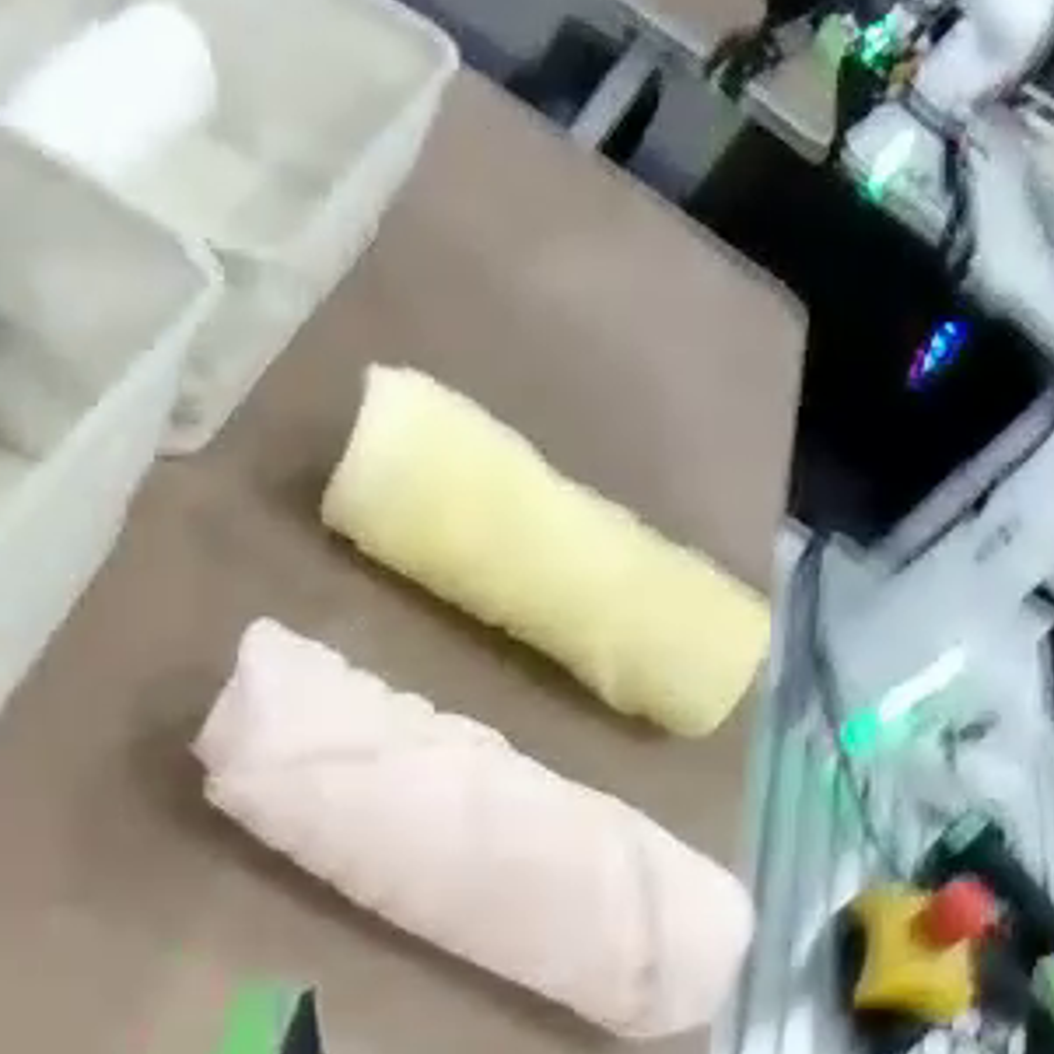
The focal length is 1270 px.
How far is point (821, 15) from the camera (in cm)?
84.2
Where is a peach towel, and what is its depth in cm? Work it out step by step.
Pixel: (512, 866)
Edges: (214, 712), (734, 972)
Apparent span = sqrt((734 - 214)**2 + (972 - 712)**2) = 581 px
Actual span ~ 20.8 cm
Distance = focal length * actual span / apparent span = 1270 * 20.8 / 581 = 45.5 cm
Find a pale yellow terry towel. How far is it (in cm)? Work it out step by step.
Pixel: (435, 491)
Edges: (352, 436), (751, 683)
Apparent span = sqrt((751 - 352)**2 + (683 - 436)**2) = 469 px
Actual span ~ 20.9 cm
Distance = focal length * actual span / apparent span = 1270 * 20.9 / 469 = 56.6 cm
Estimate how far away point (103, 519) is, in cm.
41.7
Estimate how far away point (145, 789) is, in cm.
42.9
